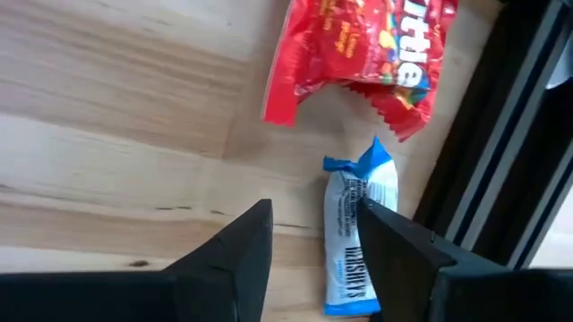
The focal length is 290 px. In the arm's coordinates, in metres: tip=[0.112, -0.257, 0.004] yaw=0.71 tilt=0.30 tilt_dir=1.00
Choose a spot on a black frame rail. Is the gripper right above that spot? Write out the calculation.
Black frame rail: at (501, 161)
Where the gripper would land: (306, 194)
Offset right in the picture: about 0.088 m
Offset up in the picture: about 0.012 m
Picture right, in the arm's axes = (cos(yaw), sin(yaw)) = (cos(0.71), sin(0.71)) = (0.758, 0.652)
Picture up, in the arm's axes = (-sin(yaw), cos(yaw)) = (-0.652, 0.758)
Move = offset right * picture right + offset up * picture up = 0.088 * (0.758, 0.652) + 0.012 * (-0.652, 0.758) = (0.059, 0.066) m
Goal = tip + move = (0.112, -0.257) + (0.059, 0.066) = (0.171, -0.191) m
Length of the move = sqrt(0.059^2 + 0.066^2) = 0.089 m
Lined up (within 0.02 m)? 0.089 >= 0.02, so no
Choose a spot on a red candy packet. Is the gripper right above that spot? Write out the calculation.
Red candy packet: at (359, 54)
Where the gripper would land: (306, 194)
Offset right in the picture: about 0.011 m
Offset up in the picture: about 0.055 m
Picture right, in the arm's axes = (cos(yaw), sin(yaw)) = (cos(0.71), sin(0.71)) = (0.758, 0.652)
Picture up, in the arm's axes = (-sin(yaw), cos(yaw)) = (-0.652, 0.758)
Move = offset right * picture right + offset up * picture up = 0.011 * (0.758, 0.652) + 0.055 * (-0.652, 0.758) = (-0.028, 0.049) m
Goal = tip + move = (0.112, -0.257) + (-0.028, 0.049) = (0.084, -0.208) m
Length of the move = sqrt((-0.028)^2 + 0.049^2) = 0.056 m
Lined up (within 0.02 m)? 0.056 >= 0.02, so no
